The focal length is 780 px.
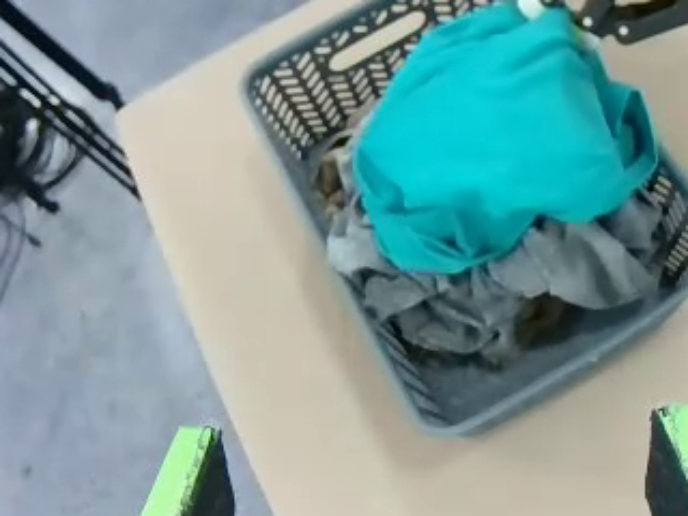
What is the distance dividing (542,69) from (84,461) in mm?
1481

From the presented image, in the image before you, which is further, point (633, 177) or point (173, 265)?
point (173, 265)

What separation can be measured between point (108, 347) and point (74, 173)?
1.473 ft

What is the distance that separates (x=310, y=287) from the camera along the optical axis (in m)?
0.63

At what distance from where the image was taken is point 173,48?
1840mm

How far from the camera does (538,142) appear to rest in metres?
0.36

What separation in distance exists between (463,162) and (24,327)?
157.3cm

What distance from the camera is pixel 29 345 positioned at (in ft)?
5.58

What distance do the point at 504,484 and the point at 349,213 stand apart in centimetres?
22.7

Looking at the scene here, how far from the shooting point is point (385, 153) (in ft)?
1.35

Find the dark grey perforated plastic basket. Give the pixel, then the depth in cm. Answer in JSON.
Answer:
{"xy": [323, 67], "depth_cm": 58.1}

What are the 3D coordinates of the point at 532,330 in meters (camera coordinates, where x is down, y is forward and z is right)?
(0.055, 0.565, 0.138)

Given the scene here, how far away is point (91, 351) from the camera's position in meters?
1.66

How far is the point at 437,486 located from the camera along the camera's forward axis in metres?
0.56

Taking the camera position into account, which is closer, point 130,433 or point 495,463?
point 495,463

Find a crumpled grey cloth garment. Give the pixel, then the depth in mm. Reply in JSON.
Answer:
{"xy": [577, 263], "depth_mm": 450}

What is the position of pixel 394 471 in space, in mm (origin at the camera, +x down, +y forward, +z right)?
(159, 566, 36)

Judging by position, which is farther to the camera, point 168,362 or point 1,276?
point 1,276

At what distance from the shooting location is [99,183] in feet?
5.81
